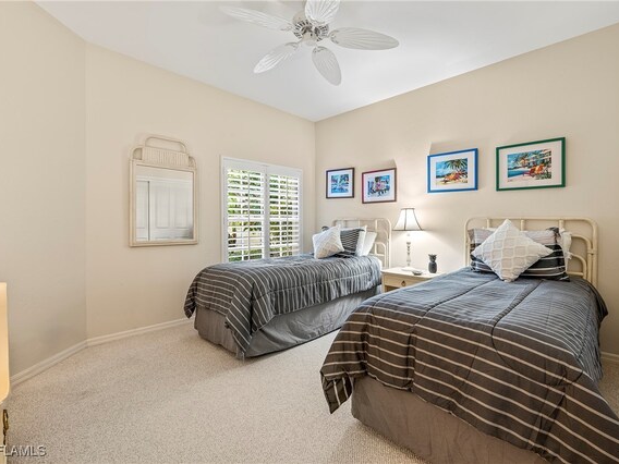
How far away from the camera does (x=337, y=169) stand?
466 cm

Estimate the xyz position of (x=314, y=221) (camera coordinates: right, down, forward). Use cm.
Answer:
(9, -17, 503)

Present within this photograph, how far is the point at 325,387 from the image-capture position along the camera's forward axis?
5.54 feet

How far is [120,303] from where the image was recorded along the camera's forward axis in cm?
314

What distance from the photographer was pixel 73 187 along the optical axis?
2.82m

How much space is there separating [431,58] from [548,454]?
3.25 meters

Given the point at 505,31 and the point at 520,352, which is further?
the point at 505,31

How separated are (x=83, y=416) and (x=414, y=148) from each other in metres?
3.96

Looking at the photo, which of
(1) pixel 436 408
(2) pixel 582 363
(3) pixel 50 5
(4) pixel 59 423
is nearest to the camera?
(2) pixel 582 363

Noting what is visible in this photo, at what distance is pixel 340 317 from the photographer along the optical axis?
337cm

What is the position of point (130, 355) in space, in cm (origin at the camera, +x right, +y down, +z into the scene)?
(-159, 110, 273)

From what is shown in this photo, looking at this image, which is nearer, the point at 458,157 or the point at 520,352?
the point at 520,352

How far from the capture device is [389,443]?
1.60m

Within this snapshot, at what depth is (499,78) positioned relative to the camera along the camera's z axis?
3.05m

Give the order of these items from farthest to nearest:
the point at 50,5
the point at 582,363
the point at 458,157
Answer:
the point at 458,157
the point at 50,5
the point at 582,363

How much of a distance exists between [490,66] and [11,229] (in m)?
4.52

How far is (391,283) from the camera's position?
11.1 ft

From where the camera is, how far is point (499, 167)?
120 inches

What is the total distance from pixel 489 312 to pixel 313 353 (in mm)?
1698

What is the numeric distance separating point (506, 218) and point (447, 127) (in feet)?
4.06

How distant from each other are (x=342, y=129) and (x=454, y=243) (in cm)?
241

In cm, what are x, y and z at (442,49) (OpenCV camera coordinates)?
(129, -176, 286)

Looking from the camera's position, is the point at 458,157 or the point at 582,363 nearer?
the point at 582,363
